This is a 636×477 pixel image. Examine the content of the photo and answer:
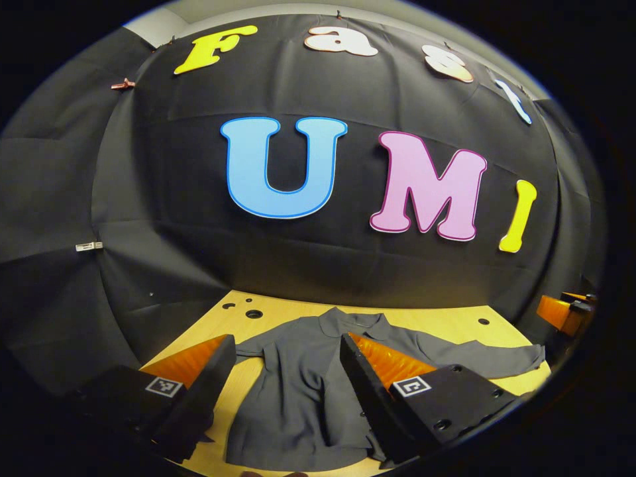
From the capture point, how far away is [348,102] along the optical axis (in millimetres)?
425

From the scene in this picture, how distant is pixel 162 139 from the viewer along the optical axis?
47.6 centimetres

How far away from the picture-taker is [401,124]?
0.43m

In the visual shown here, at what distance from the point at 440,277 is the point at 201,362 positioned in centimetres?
70.5

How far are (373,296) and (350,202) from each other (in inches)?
13.67

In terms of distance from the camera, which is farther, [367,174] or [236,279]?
[236,279]

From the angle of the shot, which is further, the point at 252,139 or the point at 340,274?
the point at 340,274

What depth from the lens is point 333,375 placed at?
1.117ft

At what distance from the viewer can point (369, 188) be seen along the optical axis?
0.51 metres

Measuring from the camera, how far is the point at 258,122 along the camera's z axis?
456mm

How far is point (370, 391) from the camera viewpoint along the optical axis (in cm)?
8.0

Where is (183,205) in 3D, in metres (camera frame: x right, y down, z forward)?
(-0.416, -0.121, 0.562)

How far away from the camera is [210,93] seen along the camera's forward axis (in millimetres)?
420

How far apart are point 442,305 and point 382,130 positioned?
0.67 meters

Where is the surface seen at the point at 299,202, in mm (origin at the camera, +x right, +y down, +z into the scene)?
(-45, -104, 531)

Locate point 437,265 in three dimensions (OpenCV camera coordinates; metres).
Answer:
(0.382, 0.094, 0.592)

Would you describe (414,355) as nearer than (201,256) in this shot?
Yes

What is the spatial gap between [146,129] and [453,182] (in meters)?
0.98

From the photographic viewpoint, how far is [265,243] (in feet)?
1.95

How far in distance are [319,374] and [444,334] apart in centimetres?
41.0

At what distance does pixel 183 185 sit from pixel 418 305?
89.0 cm
